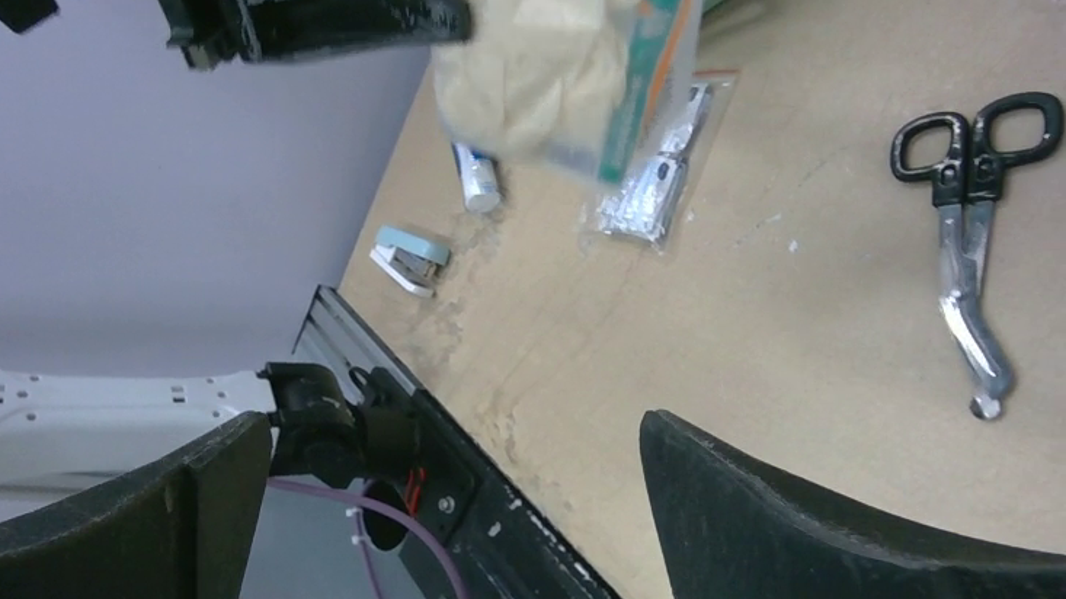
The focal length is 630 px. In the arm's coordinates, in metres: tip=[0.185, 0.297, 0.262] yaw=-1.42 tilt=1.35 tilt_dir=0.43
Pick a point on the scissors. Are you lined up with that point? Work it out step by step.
Scissors: pixel (964, 176)
Going straight down, the gripper lands at: (863, 494)
Gap right in the image ≈ 0.071 m
Gap up in the image ≈ 0.138 m
Image right, in the arm's axes = (cos(yaw), sin(yaw)) = (cos(-1.42), sin(-1.42)) = (0.150, -0.989)
Image up, in the arm's axes = (-sin(yaw), cos(yaw)) = (0.989, 0.150)
Move = gap right × image right + gap up × image up = 0.071 × (0.150, -0.989) + 0.138 × (0.989, 0.150) = (0.147, -0.050) m
Target = tip + move = (0.185, 0.297) + (0.147, -0.050) = (0.332, 0.247) m
Distance to move = √(0.147² + (-0.050)²) = 0.155 m
Lined up (within 0.02 m)? 0.155 ≥ 0.02, so no
